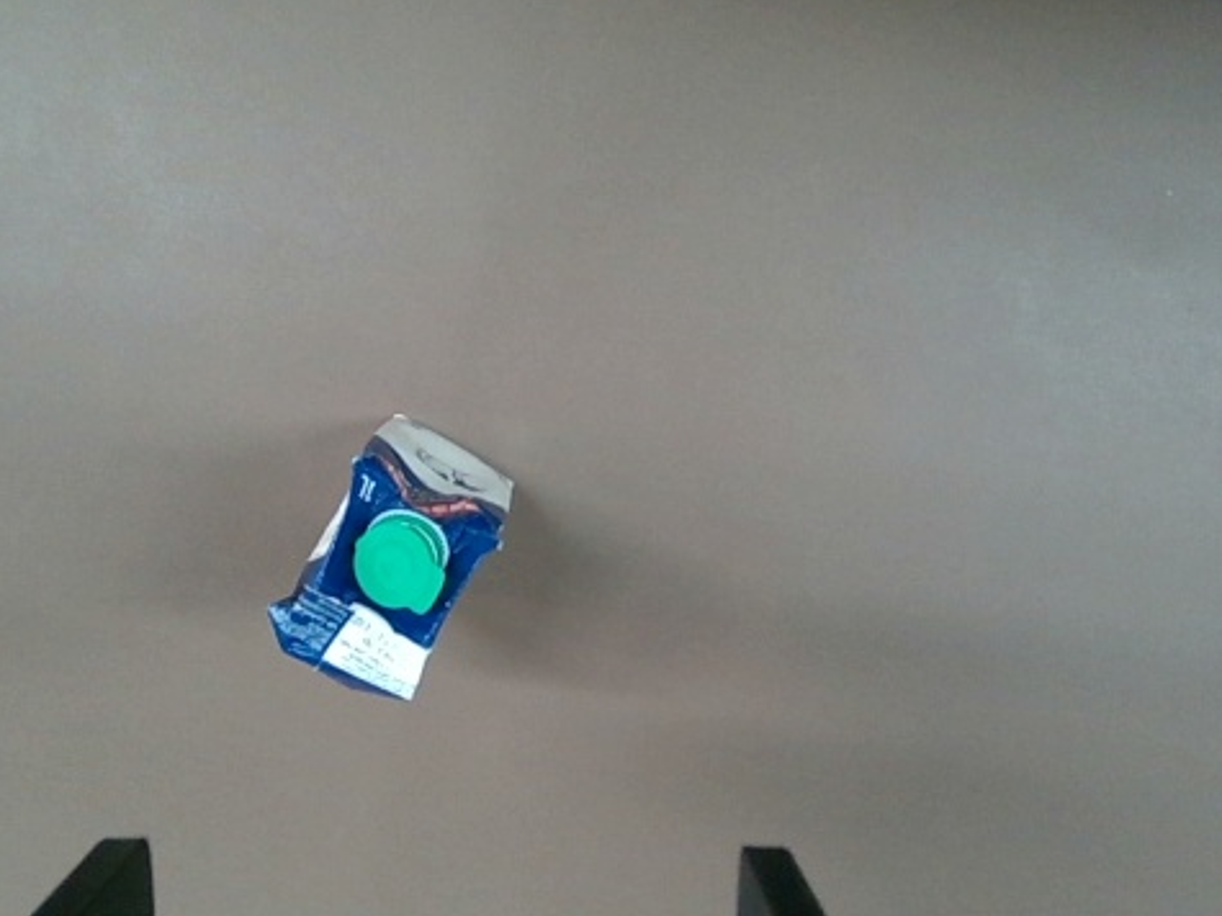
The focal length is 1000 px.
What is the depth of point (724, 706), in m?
0.562
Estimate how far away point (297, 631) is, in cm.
35.9
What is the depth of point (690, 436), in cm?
54.0
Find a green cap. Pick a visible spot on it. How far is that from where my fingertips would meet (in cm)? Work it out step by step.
Where the fingertips would meet: pixel (455, 870), depth ≈ 16.4 cm
Green cap: pixel (402, 549), depth ≈ 35.1 cm
Ahead = object depth − fingertip depth = 35.1 − 16.4 = 18.7 cm
Right of the fingertips ≈ -3.1 cm
Down from the fingertips ≈ -4.5 cm
Total distance = √(ahead² + right² + down²) = √(18.7² + (-3.1)² + (-4.5)²) = 19.5 cm
